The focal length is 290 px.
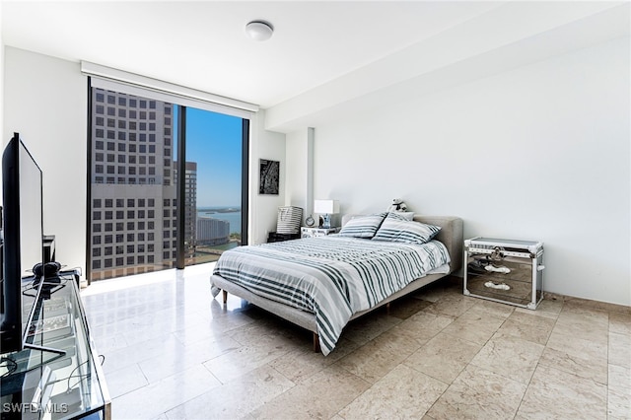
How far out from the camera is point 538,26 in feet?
8.09

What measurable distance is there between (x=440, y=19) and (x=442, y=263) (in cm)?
246

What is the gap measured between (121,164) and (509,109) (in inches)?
195

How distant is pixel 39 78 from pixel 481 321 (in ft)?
17.2

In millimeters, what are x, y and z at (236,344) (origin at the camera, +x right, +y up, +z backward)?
(-581, -985, -2145)

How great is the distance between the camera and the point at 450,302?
305cm

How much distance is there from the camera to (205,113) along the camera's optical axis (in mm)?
4832

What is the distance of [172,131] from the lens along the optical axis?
4484mm

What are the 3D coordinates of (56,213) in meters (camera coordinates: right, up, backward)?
(-3.02, -0.04, -3.42)

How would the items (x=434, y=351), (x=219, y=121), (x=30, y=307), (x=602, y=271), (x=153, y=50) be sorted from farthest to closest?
(x=219, y=121) → (x=153, y=50) → (x=602, y=271) → (x=434, y=351) → (x=30, y=307)

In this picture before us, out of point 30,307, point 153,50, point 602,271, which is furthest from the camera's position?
point 153,50

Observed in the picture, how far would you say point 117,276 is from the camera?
13.1 ft

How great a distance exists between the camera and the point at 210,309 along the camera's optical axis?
2852 mm

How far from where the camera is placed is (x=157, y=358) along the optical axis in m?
1.96

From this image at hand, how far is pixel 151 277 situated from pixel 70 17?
9.85 ft

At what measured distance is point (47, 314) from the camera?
4.69 feet

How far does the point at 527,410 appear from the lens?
1.46 m

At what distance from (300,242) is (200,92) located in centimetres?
286

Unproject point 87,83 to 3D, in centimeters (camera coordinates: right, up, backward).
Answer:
(-281, 156, -360)

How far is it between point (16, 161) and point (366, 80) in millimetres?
3563

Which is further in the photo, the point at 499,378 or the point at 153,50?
the point at 153,50

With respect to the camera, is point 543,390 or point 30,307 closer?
point 30,307

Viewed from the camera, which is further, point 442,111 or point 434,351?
point 442,111
